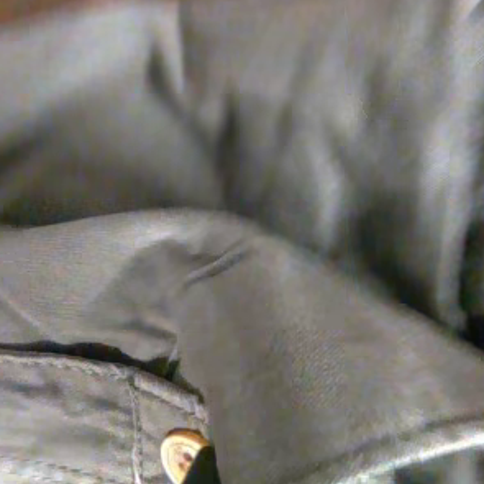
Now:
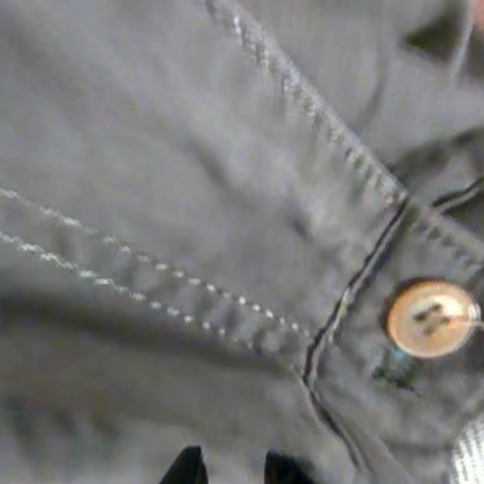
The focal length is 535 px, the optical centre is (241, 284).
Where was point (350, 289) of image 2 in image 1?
out of view
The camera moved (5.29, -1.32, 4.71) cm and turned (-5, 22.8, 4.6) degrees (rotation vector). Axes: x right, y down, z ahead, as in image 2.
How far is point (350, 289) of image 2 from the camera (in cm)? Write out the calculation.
Match in image 1: out of view, so can't triangulate
Estimated depth: about 14.9 cm
